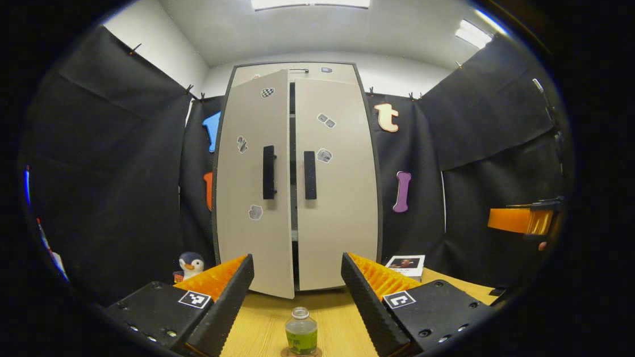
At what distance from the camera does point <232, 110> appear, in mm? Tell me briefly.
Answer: Relative to the camera, point <232, 110> sits at a depth of 520 millimetres.
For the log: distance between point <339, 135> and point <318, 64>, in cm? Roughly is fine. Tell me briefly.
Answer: Taking depth into account, point <339, 135> and point <318, 64> are 40 centimetres apart.
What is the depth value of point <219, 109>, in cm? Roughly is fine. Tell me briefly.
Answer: The distance from the camera to point <219, 109> is 113 centimetres.
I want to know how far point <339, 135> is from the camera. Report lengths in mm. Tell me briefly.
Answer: The distance between the lens and point <339, 135> is 505 millimetres.
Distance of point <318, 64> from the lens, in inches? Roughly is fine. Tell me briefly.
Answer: Along the camera's viewing axis, point <318, 64> is 24 inches out.
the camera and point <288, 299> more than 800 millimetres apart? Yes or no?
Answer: no
